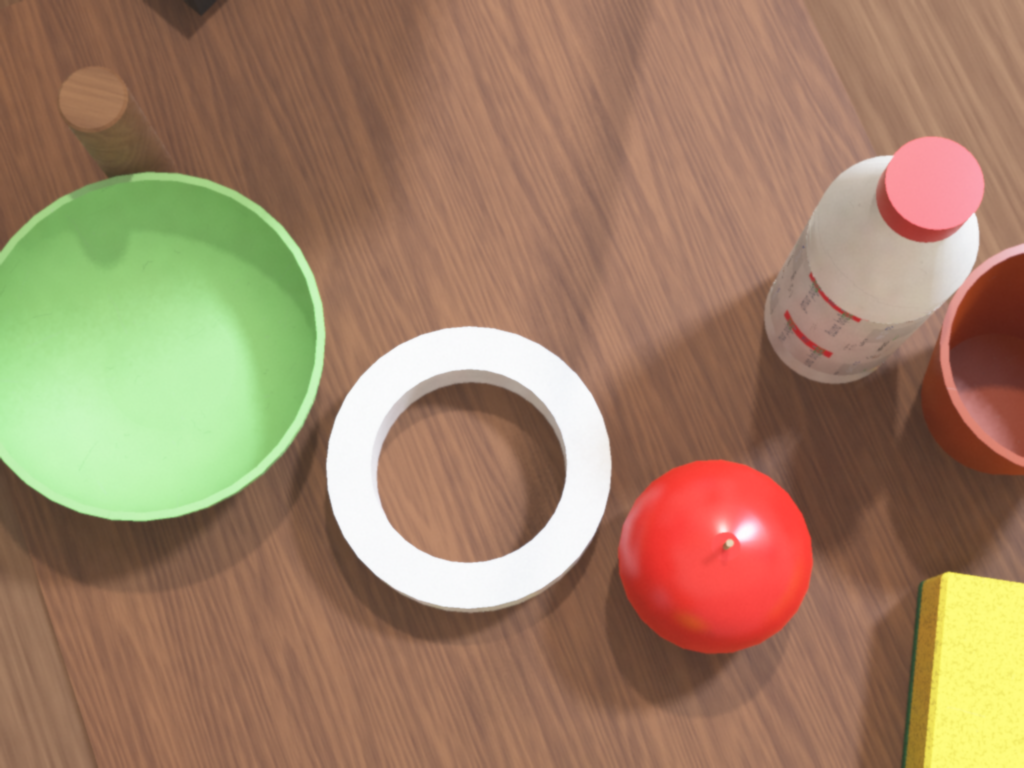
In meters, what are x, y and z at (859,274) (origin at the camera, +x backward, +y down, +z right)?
(-0.492, -0.036, 0.114)

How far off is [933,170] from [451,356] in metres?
0.206

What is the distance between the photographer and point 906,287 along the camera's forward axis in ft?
1.605

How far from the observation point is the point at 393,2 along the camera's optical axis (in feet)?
2.114

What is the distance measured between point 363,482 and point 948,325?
224 millimetres

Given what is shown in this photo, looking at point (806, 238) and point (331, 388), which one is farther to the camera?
point (331, 388)

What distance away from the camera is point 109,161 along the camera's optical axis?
0.576 meters

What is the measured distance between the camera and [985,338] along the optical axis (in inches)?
23.82

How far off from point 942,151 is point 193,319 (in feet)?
1.002

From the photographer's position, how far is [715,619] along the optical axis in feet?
1.734

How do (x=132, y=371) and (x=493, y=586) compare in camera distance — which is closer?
(x=493, y=586)

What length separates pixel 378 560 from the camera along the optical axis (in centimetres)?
56.8

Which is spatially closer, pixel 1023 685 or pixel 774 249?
pixel 1023 685

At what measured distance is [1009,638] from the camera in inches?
21.54

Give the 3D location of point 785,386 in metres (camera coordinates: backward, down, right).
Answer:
(-0.606, 0.001, 0.111)

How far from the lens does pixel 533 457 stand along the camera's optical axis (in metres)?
0.600

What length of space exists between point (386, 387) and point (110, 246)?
129 millimetres
